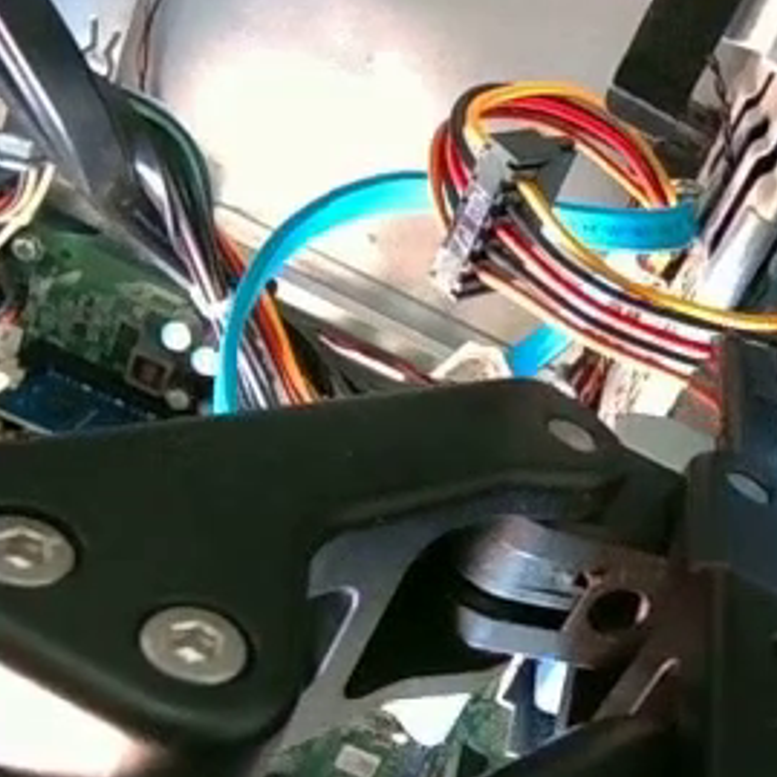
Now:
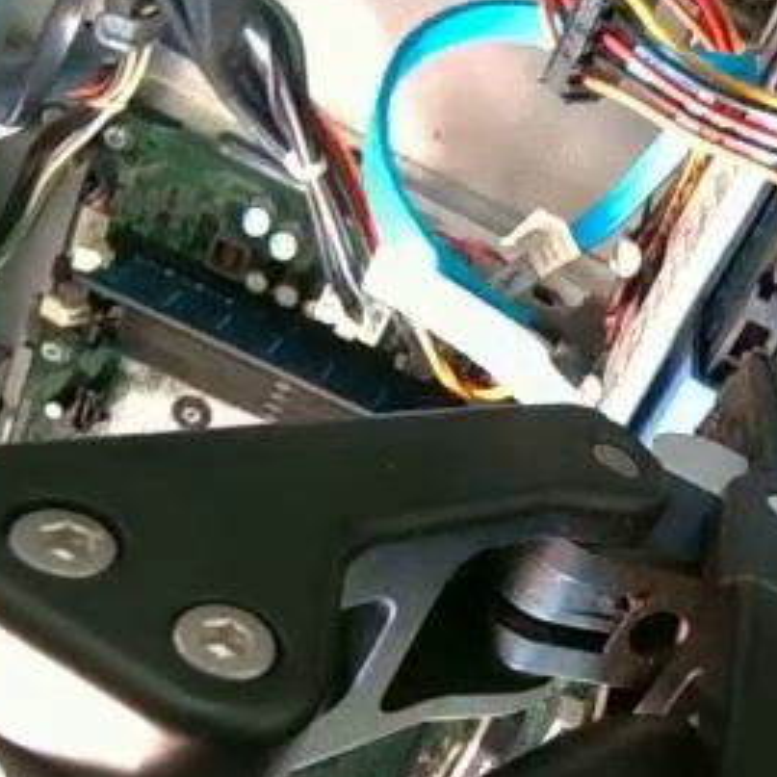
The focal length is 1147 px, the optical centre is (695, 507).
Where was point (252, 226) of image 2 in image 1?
[173, 341]
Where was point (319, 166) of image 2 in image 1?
[225, 302]
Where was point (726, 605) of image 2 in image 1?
on the gripper
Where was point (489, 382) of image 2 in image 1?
hidden
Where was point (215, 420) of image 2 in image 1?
hidden
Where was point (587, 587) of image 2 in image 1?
moved
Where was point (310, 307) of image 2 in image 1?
hidden
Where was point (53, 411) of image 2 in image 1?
out of view
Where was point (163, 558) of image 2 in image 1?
on the gripper
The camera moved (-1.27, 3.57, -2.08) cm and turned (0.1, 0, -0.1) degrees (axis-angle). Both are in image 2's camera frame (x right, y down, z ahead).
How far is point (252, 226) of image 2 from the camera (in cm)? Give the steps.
In image 1: (173, 341)
Lens distortion: small
With the camera's turn undone = (173, 341) rotated by (-0.1, 0, 0.1) degrees = (173, 342)
Disparity in y = 342 − 226 = 116 px
Pixels from centre = 342 − 507 = -165 px
Depth = (focal length × move down − pixels from centre × move ahead) ÷ disparity = (1147 × 3.57 − (-165) × (-2.08)) ÷ 116 = (4094.79 − 343.2) ÷ 116 = 3751.59 ÷ 116 = 32.3 cm
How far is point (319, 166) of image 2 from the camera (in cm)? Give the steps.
In image 1: (225, 302)
Lens distortion: small
With the camera's turn undone = (225, 302) rotated by (-0.1, 0, 0.1) degrees = (226, 303)
Disparity in y = 303 − 166 = 137 px
Pixels from centre = 303 − 507 = -204 px
Depth = (focal length × move down − pixels from centre × move ahead) ÷ disparity = (1147 × 3.57 − (-204) × (-2.08)) ÷ 137 = (4094.79 − 424.32) ÷ 137 = 3670.47 ÷ 137 = 26.8 cm
